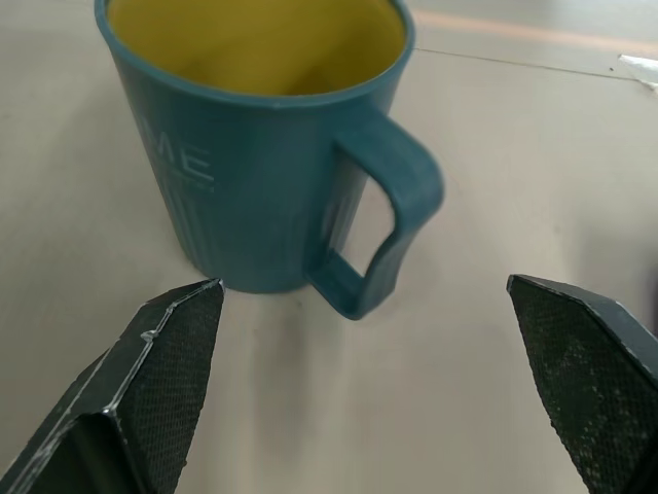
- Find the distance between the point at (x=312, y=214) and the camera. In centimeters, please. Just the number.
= 11.9
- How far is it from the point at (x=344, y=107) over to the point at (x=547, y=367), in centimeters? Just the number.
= 7.0
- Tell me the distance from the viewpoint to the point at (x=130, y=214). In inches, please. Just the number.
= 6.5
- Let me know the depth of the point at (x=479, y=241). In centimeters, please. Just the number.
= 18.3
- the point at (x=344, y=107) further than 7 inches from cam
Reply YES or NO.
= NO
